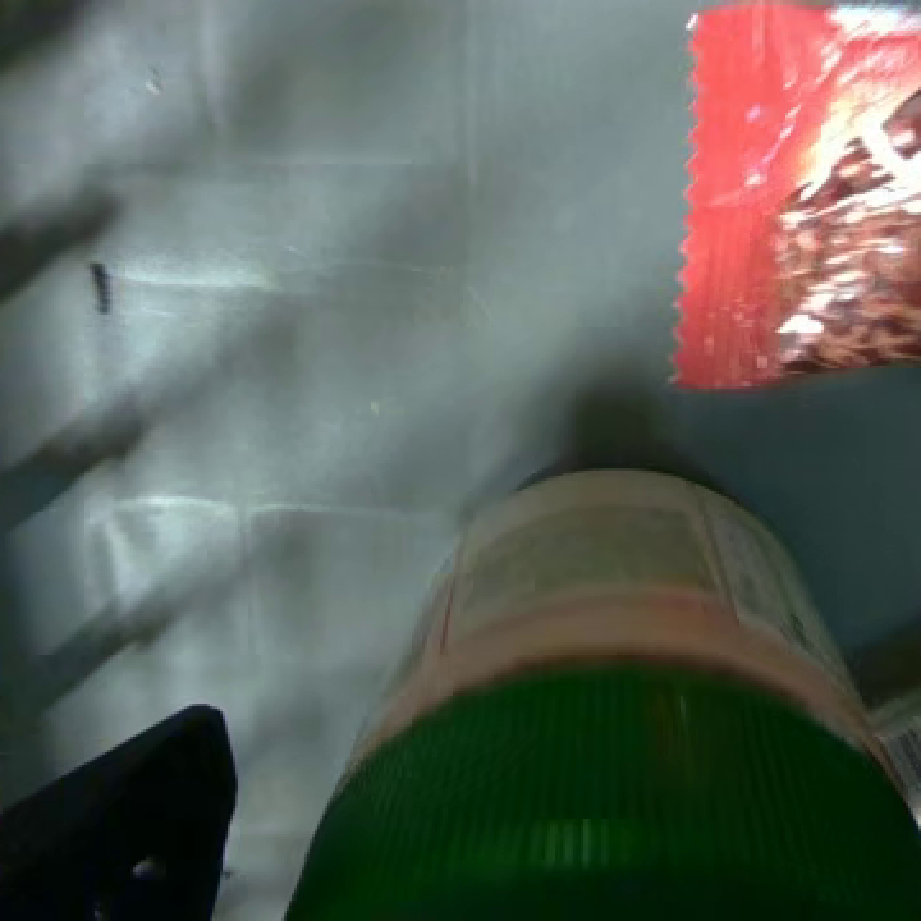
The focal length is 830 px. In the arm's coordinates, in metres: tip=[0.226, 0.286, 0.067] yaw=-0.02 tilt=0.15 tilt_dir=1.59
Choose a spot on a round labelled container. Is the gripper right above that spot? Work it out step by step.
Round labelled container: pixel (617, 758)
Where the gripper would land: (579, 569)
Error right in the picture: about 0.004 m
Error up in the picture: about 0.018 m (measured in the arm's xy plane; from this camera angle, the point appears below the landing spot)
Picture right, in the arm's axes = (cos(yaw), sin(yaw)) = (cos(-0.02), sin(-0.02)) = (1.000, -0.020)
Picture up, in the arm's axes = (-sin(yaw), cos(yaw)) = (0.020, 1.000)
Move = error right * picture right + error up * picture up = 0.004 * (1.000, -0.020) + 0.018 * (0.020, 1.000) = (0.004, 0.018) m
Goal = tip + move = (0.226, 0.286) + (0.004, 0.018) = (0.230, 0.304) m
Distance to move = sqrt(0.004^2 + 0.018^2) = 0.018 m
Lined up (within 0.02 m)? 0.018 < 0.02, so yes
